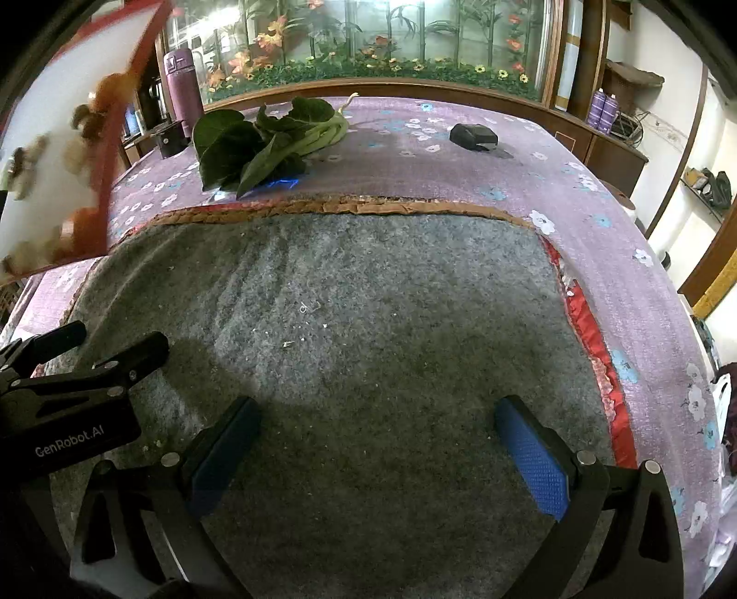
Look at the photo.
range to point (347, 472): 9.6 cm
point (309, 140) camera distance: 24.8 cm
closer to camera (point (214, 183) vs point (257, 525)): Point (257, 525)
